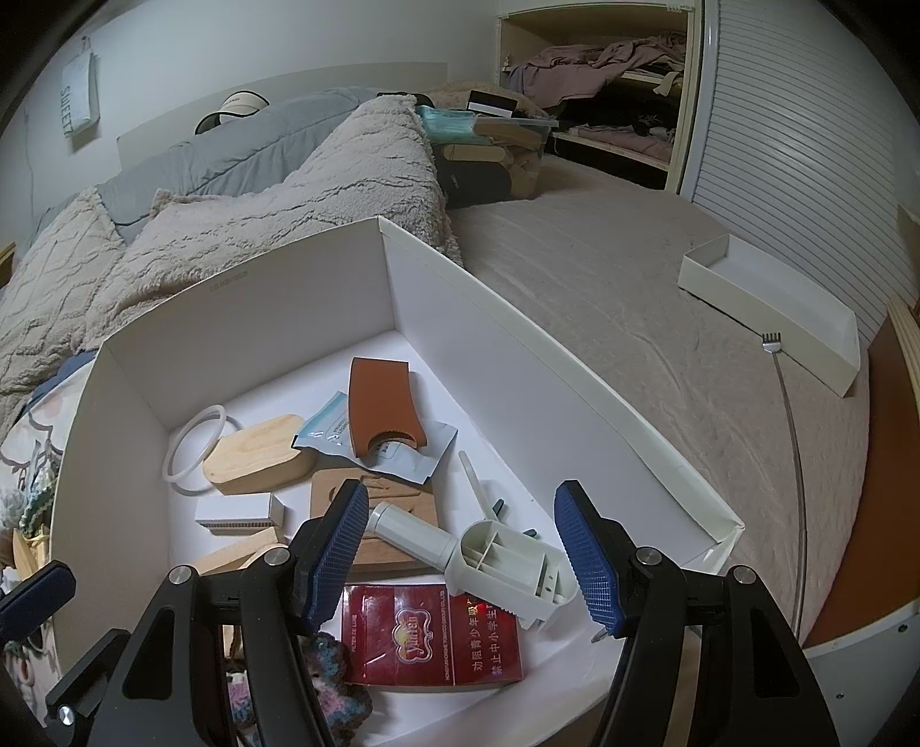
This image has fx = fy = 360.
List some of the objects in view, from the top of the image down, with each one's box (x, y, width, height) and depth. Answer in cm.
wooden block: [442, 144, 65, 19]; 54.4 cm
large white box: [51, 218, 692, 529]; 26.9 cm
brown leather case: [348, 357, 79, 100]; 23.0 cm
blue plastic packet: [292, 391, 165, 93]; 21.9 cm
wooden block: [202, 414, 115, 81]; 21.2 cm
white plastic device: [367, 452, 211, 177]; 15.2 cm
wooden block: [310, 468, 128, 105]; 17.1 cm
small white box: [195, 492, 90, 42]; 18.6 cm
wooden block: [192, 527, 94, 49]; 16.7 cm
red cigarette box: [342, 584, 181, 104]; 14.2 cm

